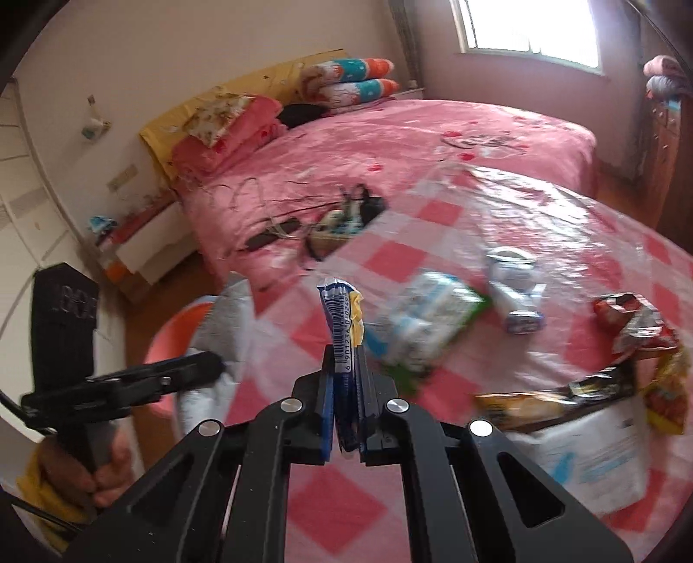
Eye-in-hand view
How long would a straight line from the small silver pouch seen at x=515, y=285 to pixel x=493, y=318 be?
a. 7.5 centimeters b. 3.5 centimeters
b. 3.5 centimeters

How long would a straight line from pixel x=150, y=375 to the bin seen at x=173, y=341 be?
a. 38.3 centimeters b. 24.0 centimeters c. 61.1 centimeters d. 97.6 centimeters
a. 38.3 centimeters

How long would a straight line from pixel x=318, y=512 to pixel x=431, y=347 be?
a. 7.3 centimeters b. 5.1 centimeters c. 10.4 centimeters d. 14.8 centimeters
d. 14.8 centimeters

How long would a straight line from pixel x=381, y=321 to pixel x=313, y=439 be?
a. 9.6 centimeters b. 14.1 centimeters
b. 14.1 centimeters

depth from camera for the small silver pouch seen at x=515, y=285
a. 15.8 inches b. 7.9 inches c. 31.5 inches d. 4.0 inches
b. 7.9 inches

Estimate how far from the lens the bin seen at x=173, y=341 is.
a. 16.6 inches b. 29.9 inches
a. 16.6 inches

